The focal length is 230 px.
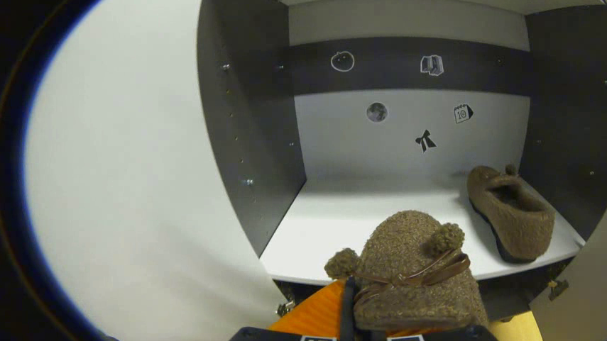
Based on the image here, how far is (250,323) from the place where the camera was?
21.1 centimetres

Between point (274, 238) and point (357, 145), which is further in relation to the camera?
point (357, 145)

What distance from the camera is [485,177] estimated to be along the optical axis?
25.7 centimetres

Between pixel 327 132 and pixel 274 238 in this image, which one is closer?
pixel 274 238

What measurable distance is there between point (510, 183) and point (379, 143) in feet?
0.828

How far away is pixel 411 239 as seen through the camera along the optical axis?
0.128 meters

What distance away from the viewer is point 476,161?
1.198ft

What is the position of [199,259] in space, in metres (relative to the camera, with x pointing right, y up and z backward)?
(-0.098, -0.086, -0.173)

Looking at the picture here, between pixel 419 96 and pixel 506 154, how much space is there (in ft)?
0.806

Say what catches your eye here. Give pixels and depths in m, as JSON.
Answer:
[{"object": "fuzzy brown shoe", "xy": [409, 275], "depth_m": 0.097}]

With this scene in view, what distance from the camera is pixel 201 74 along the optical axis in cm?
18.1

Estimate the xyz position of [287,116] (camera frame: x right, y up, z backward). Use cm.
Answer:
(-3.1, 10.9, -39.9)

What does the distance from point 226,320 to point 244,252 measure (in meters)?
0.095

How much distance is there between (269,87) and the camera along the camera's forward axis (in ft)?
1.068

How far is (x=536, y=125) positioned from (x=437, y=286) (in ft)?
1.478

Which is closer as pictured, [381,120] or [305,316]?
[305,316]

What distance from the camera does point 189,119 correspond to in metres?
0.171

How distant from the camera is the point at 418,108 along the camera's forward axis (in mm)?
358
